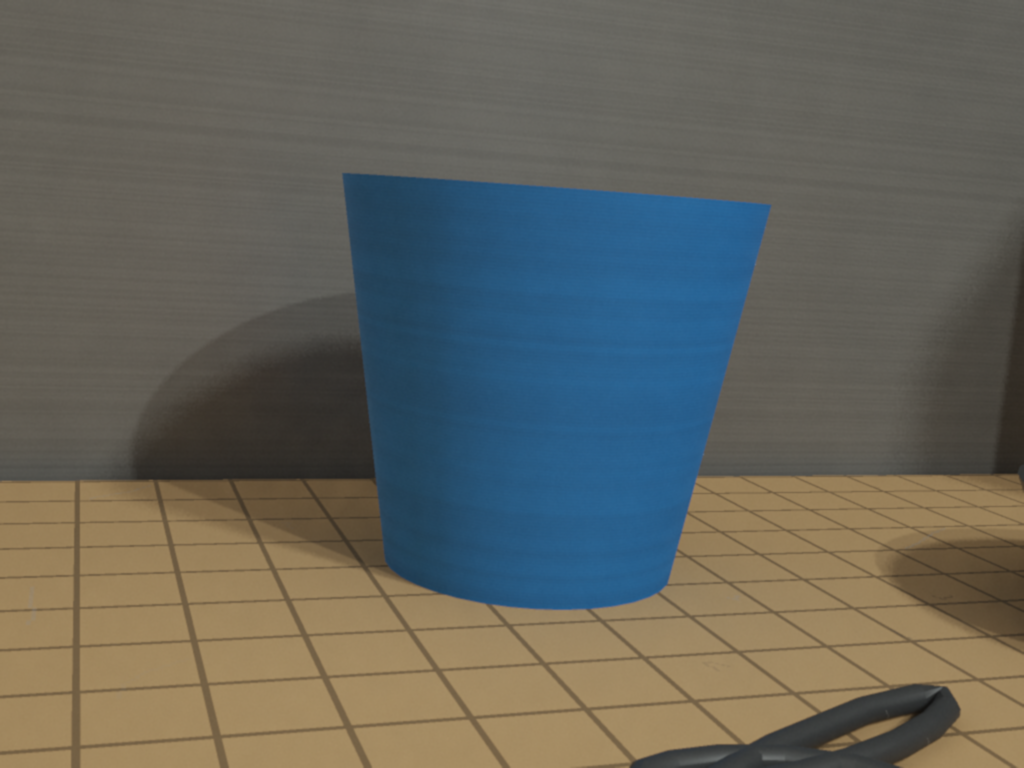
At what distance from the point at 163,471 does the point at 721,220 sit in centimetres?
17.0

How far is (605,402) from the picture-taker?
220 millimetres

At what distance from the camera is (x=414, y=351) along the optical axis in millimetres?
225

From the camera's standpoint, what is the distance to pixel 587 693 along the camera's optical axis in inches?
7.62

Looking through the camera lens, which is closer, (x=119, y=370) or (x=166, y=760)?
(x=166, y=760)

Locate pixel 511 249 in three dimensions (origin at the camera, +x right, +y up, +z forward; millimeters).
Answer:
(0, 23, 211)

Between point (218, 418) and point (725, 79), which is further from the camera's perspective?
point (725, 79)

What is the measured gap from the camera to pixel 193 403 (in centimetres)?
31.8

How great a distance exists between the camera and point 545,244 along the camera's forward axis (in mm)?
210

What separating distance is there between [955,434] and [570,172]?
0.16 m

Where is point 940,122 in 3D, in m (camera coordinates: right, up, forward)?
(0.132, 0.080, 0.378)

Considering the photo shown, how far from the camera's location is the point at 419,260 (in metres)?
0.22

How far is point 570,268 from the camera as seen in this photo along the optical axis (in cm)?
21.1

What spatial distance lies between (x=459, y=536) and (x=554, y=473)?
0.074 ft

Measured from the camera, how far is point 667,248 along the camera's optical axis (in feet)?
0.70

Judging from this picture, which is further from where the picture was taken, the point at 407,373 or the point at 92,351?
the point at 92,351

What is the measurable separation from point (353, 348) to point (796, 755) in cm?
19.1
